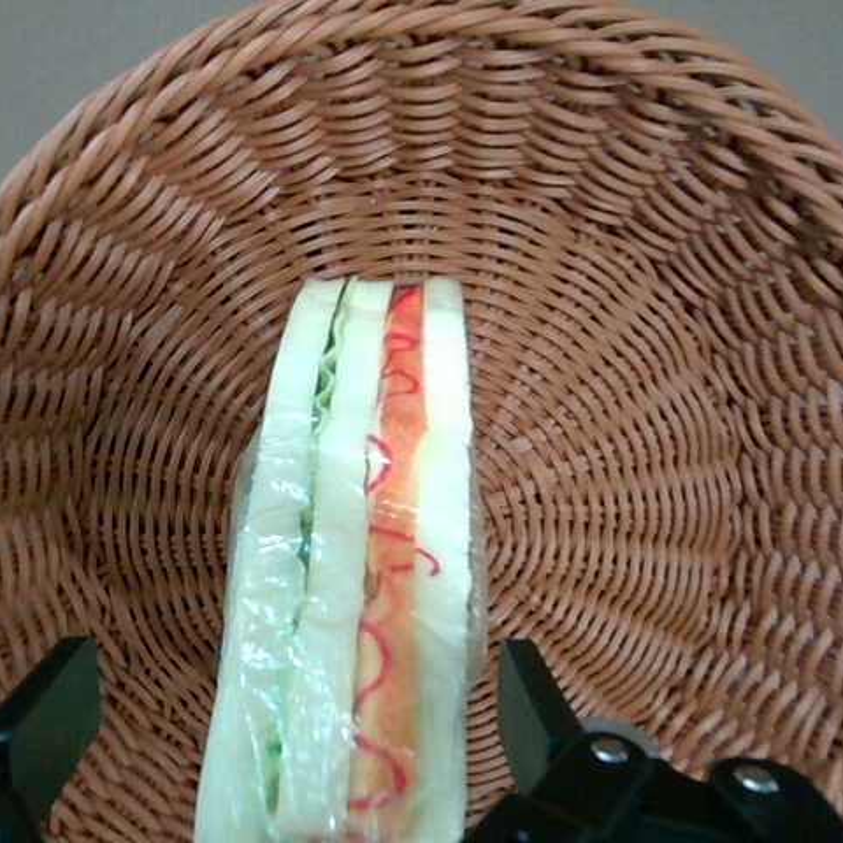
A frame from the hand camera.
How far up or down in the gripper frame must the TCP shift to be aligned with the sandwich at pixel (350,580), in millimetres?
25 millimeters up.
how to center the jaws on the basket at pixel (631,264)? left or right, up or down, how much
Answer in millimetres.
100 millimeters to the right, 95 millimeters up.
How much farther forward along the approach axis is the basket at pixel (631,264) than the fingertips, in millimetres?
Roughly 66 millimeters.
